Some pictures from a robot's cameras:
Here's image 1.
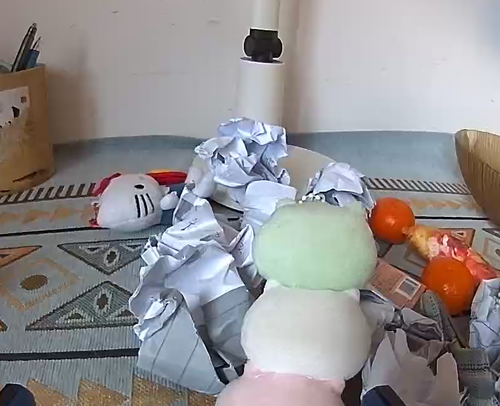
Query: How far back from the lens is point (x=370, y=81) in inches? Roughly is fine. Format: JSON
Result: {"result_in": 18}
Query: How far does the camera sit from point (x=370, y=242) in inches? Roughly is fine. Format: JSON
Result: {"result_in": 6}
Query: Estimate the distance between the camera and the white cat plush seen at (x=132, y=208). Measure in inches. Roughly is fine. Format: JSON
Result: {"result_in": 10}
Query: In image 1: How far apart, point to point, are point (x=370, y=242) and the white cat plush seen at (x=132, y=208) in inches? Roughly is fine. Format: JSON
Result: {"result_in": 7}
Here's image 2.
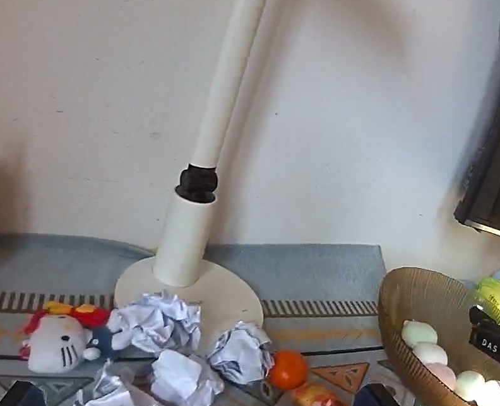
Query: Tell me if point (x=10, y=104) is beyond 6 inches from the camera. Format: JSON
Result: {"result": true}
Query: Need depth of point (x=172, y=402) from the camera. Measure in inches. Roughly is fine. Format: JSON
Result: {"result_in": 10}
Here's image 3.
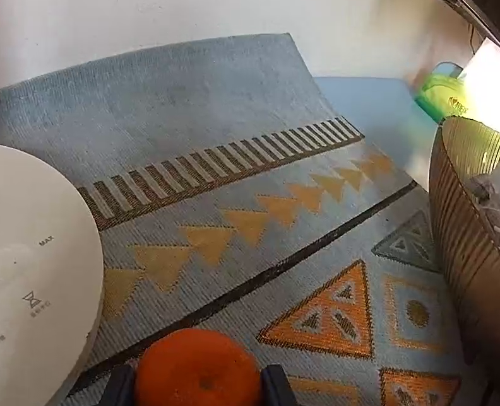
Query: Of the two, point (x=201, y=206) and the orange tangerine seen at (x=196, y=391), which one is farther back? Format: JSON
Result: {"result": "point (x=201, y=206)"}
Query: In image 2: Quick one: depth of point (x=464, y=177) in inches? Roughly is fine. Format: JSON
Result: {"result_in": 23}
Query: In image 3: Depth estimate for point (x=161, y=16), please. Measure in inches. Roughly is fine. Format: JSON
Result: {"result_in": 10}
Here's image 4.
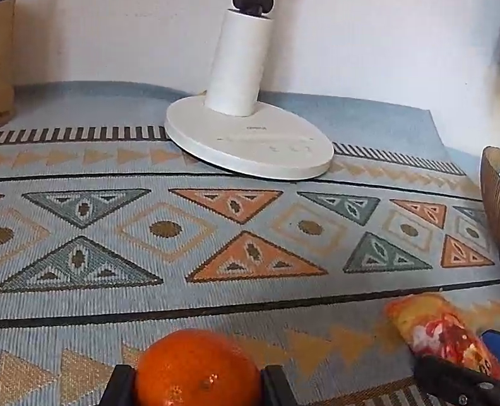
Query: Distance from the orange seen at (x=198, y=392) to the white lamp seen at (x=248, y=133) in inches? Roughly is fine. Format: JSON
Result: {"result_in": 11}
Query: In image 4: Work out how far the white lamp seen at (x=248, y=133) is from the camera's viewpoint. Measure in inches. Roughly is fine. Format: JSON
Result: {"result_in": 13}
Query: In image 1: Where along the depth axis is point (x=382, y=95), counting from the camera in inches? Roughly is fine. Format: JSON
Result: {"result_in": 19}
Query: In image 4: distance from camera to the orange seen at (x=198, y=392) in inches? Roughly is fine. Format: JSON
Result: {"result_in": 4}
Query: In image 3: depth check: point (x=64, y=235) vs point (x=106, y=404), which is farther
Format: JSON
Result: {"result": "point (x=64, y=235)"}
